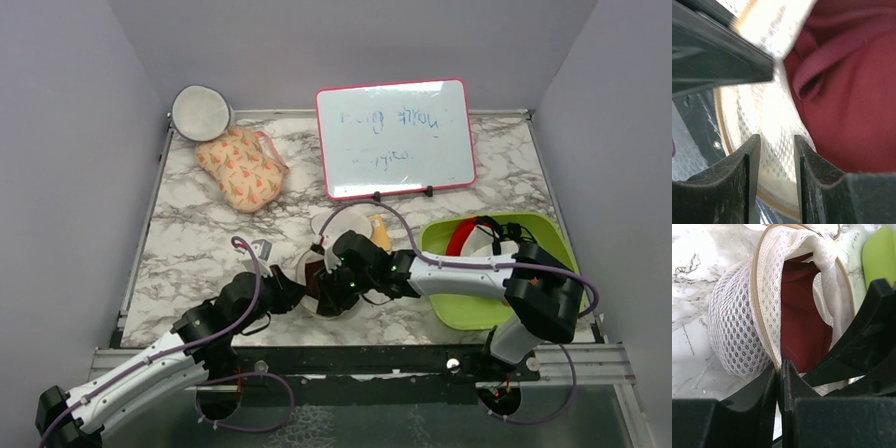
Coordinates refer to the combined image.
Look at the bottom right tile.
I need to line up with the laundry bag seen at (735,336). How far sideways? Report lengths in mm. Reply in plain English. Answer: The side-to-side move that centers the gripper on the laundry bag seen at (735,336) is 31 mm left.
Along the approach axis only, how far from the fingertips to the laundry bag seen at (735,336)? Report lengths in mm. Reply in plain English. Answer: Measured along the approach axis, the fingertips are short of the laundry bag seen at (735,336) by 11 mm.
